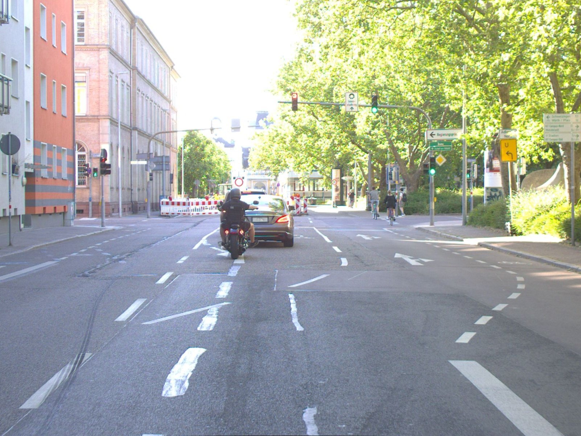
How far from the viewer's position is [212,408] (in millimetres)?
8823

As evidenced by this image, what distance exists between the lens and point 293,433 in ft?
26.3

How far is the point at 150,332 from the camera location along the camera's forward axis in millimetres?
13543

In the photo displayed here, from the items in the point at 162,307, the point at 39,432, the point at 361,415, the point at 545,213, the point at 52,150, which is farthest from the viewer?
the point at 52,150

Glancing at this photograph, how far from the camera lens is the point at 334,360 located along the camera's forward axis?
37.1 ft

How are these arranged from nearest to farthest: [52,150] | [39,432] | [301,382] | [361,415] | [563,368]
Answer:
[39,432], [361,415], [301,382], [563,368], [52,150]

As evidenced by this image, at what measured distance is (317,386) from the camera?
9908 millimetres

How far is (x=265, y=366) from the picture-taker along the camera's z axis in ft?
36.1

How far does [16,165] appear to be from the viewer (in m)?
42.6

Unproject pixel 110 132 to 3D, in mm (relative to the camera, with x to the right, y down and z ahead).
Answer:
(-10744, -5075, 74210)

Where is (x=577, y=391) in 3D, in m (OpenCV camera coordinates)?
(2.26, 1.35, 9.83)

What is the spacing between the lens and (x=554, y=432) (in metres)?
8.11

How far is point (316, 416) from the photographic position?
8.54m

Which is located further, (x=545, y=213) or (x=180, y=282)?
(x=545, y=213)

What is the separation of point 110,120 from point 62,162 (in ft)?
76.0

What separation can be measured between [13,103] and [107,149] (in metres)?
37.7

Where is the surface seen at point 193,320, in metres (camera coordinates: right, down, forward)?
(-1.16, 1.22, 14.87)

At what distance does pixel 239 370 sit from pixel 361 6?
3306cm

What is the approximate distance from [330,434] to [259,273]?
1510 cm

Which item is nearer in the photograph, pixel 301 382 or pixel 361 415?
pixel 361 415

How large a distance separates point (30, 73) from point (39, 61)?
2.50 metres

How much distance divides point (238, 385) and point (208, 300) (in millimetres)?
7578
